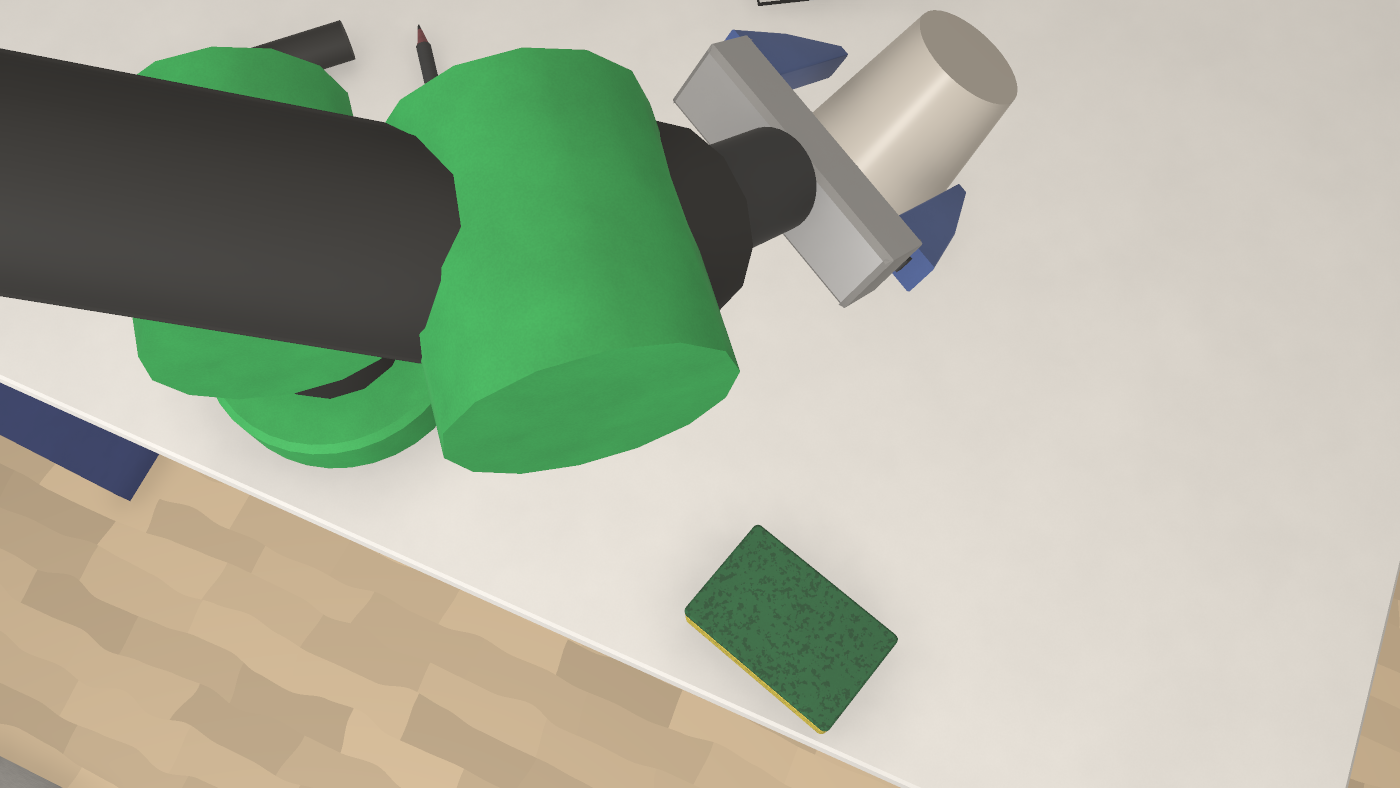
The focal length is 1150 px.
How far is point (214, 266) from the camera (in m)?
0.377
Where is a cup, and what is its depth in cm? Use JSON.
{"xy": [921, 108], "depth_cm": 57.6}
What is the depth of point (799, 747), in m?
1.433
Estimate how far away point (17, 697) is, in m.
1.468
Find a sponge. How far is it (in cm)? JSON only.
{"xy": [790, 628], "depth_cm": 57.6}
